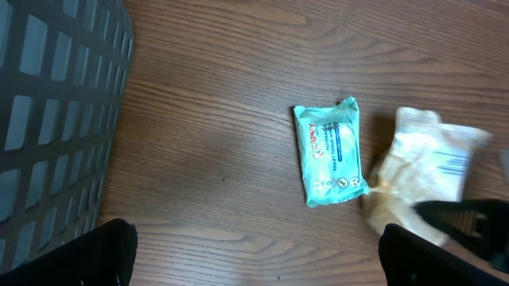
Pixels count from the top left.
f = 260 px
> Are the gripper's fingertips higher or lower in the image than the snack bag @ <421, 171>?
lower
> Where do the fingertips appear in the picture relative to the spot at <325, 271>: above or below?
above
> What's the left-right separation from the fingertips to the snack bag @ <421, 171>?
right: 8.1 inches
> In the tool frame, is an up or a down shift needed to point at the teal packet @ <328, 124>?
down
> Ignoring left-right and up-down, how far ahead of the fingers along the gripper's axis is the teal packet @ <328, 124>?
roughly 8.6 inches
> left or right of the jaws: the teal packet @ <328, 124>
right
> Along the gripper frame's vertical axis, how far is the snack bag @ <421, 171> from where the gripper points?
down: 3.9 inches
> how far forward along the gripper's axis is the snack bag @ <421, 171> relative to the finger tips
roughly 7.8 inches
